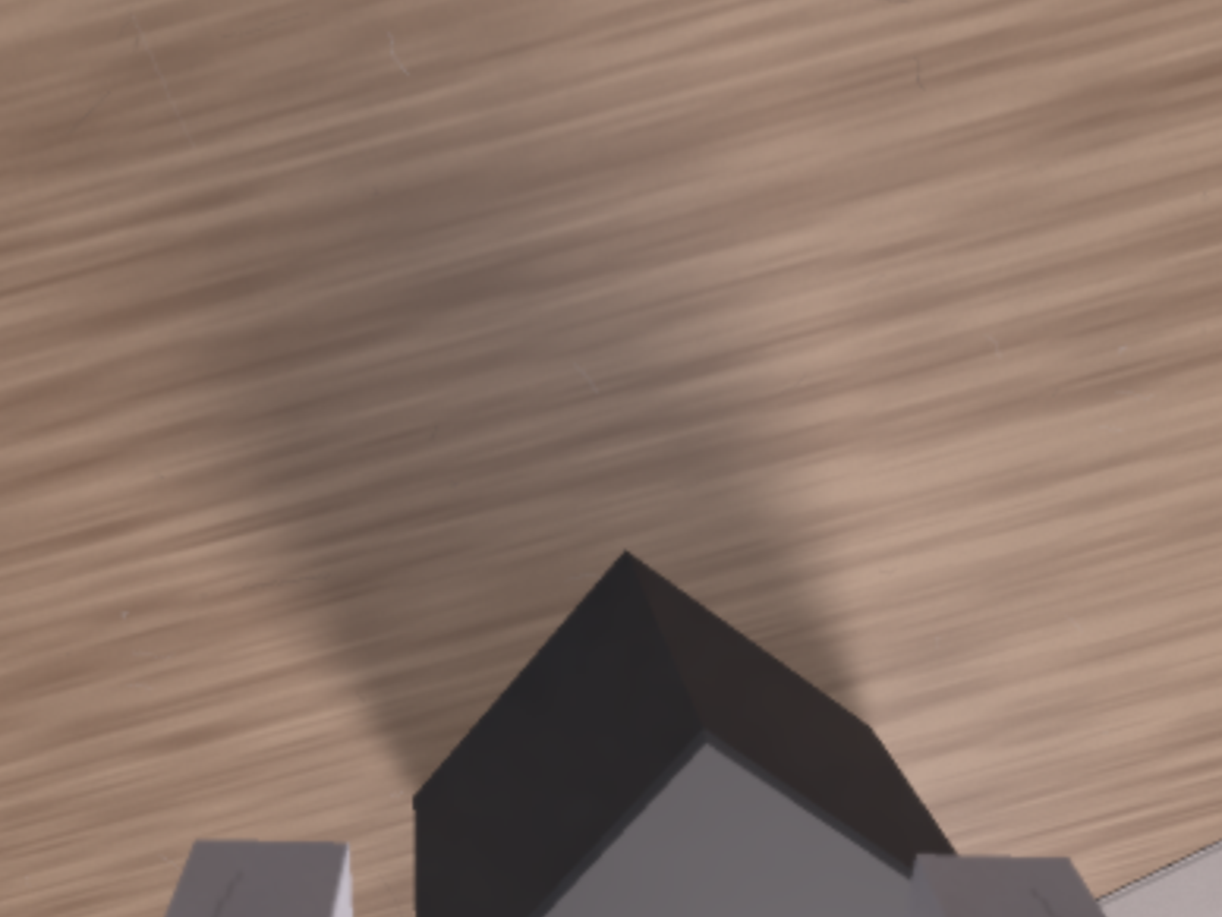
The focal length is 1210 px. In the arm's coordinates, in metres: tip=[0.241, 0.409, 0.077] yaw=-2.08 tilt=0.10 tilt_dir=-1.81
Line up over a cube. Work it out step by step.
Cube: pixel (666, 887)
Where the gripper would land: (528, 529)
Error right in the image ~ 0.011 m
Error up in the image ~ -0.024 m
Image right, in the arm's axes = (cos(yaw), sin(yaw)) = (cos(-2.08), sin(-2.08)) = (-0.487, -0.873)
Image up, in the arm's axes = (-sin(yaw), cos(yaw)) = (0.873, -0.487)
Move = error right * image right + error up * image up = 0.011 * (-0.487, -0.873) + (-0.024) * (0.873, -0.487) = (-0.026, 0.002) m
Target = tip + move = (0.241, 0.409) + (-0.026, 0.002) = (0.215, 0.411) m
Length of the move = sqrt((-0.026)**2 + 0.002**2) = 0.026 m
Lined up before the move (within 0.02 m)? 0.026 >= 0.02, so no
